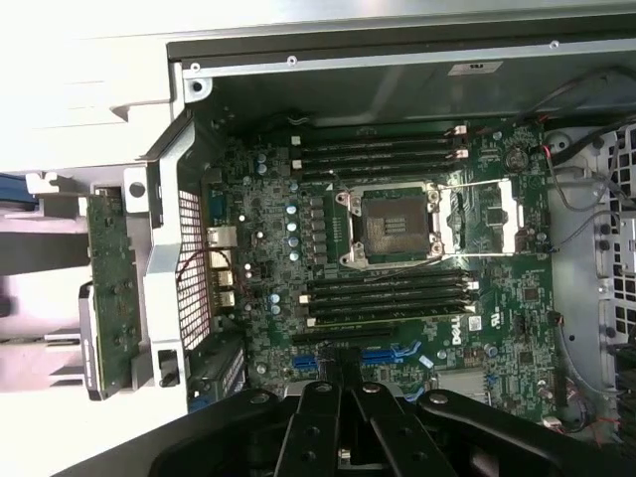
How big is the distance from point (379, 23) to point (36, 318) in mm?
386

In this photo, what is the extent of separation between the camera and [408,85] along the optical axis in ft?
0.860

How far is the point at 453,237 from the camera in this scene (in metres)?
0.344

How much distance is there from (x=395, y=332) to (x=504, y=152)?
0.629 ft

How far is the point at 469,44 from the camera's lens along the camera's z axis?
203 mm

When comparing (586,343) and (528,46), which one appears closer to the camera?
(528,46)

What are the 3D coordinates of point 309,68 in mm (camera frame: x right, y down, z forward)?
(-4, -90, 201)

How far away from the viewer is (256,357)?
35.5 cm

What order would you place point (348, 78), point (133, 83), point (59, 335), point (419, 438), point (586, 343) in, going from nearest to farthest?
point (419, 438) → point (133, 83) → point (348, 78) → point (59, 335) → point (586, 343)

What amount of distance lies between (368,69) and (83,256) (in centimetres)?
29.9

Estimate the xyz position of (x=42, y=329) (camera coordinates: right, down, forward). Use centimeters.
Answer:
(-25.9, 8.1, 36.5)

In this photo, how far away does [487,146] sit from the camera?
35.4 centimetres

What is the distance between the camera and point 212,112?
24.9 centimetres

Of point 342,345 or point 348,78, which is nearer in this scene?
point 348,78

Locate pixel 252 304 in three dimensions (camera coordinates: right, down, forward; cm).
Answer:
(-5.7, 5.5, 35.1)

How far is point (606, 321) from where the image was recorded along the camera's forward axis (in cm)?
37.3

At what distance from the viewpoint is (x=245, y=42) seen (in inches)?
7.79

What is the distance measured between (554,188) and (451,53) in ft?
0.721

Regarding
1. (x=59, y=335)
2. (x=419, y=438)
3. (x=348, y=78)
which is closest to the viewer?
(x=419, y=438)

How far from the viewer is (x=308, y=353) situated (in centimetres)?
35.5

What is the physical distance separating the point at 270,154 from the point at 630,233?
286 mm

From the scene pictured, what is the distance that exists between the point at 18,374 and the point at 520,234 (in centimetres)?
46.7

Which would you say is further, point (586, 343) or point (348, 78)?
point (586, 343)
